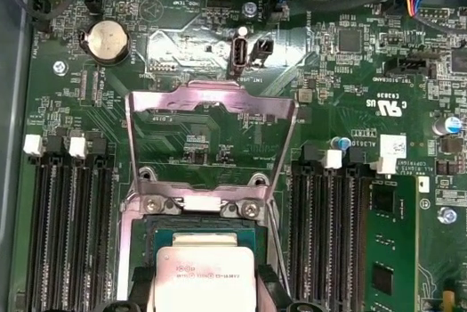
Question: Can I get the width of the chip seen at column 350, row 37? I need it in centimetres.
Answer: 1.1 centimetres

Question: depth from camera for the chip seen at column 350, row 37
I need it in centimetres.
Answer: 18.0 centimetres

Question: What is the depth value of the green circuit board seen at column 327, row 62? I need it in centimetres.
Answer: 17.9 centimetres

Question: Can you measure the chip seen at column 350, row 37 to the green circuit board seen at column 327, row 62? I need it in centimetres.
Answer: 1.8 centimetres

